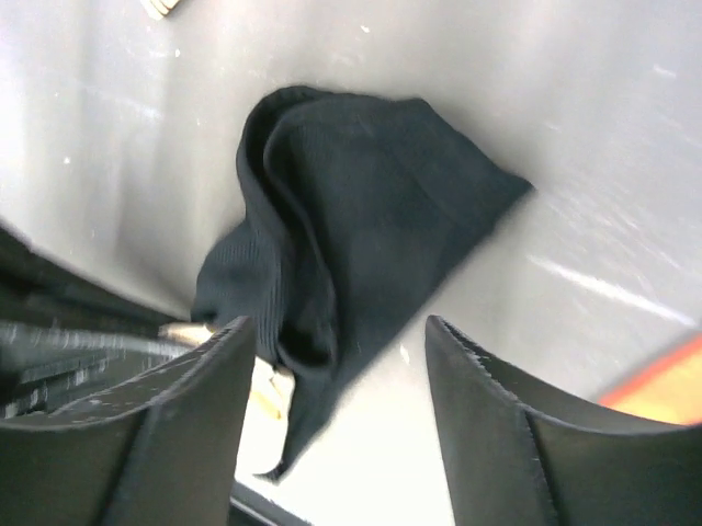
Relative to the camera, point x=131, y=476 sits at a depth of 6 centimeters.
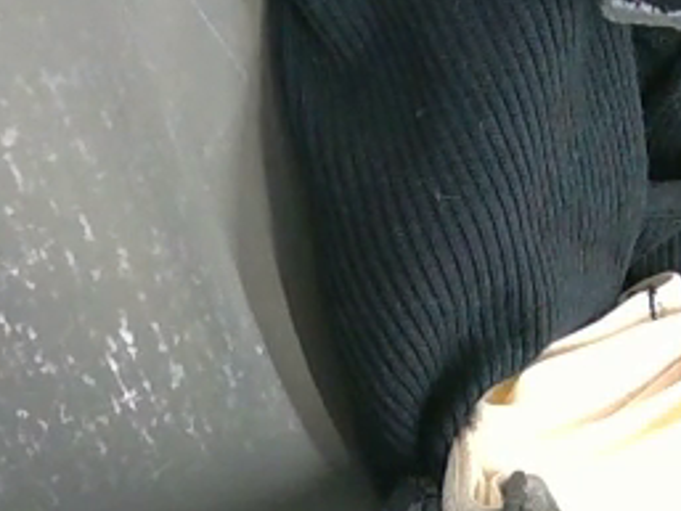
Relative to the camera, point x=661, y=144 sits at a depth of 16 centimeters.
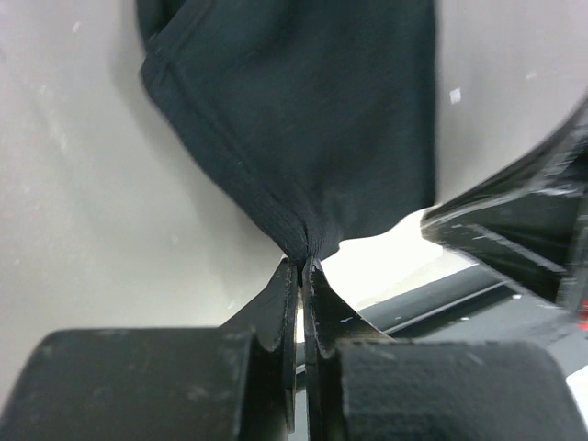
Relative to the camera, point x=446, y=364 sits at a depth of 3 centimeters.
